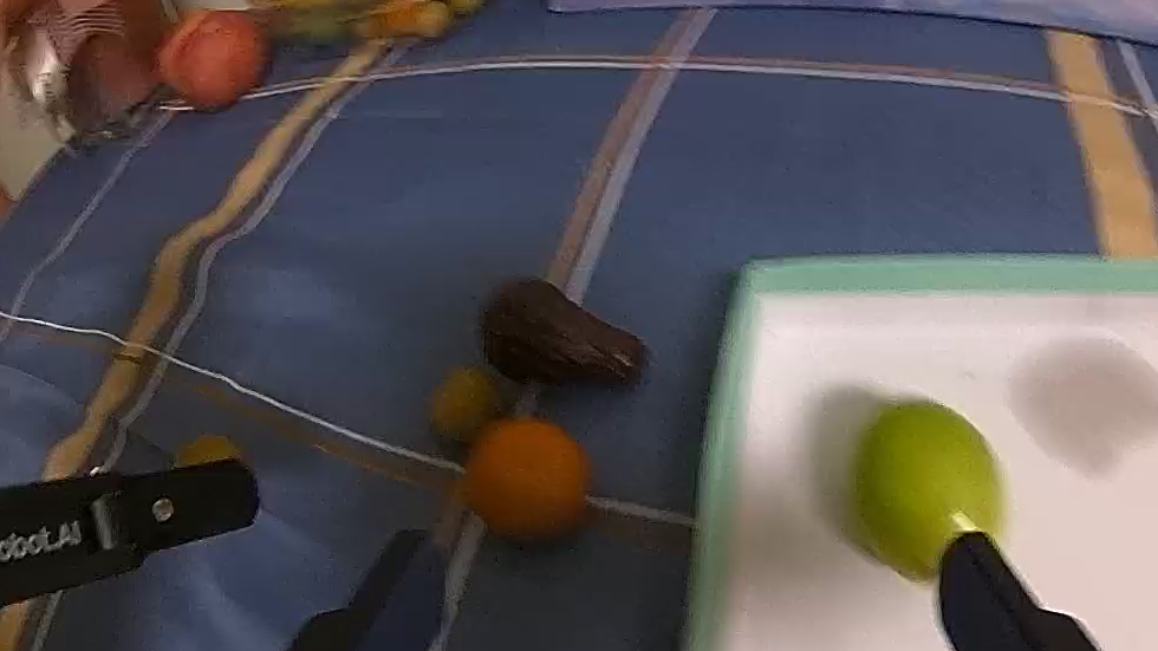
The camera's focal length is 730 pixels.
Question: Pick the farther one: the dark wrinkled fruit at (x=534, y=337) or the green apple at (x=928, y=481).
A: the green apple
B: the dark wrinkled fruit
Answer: B

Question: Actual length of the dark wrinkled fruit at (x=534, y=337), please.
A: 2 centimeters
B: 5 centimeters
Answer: B

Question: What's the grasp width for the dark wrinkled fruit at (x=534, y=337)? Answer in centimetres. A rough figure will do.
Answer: 3 centimeters

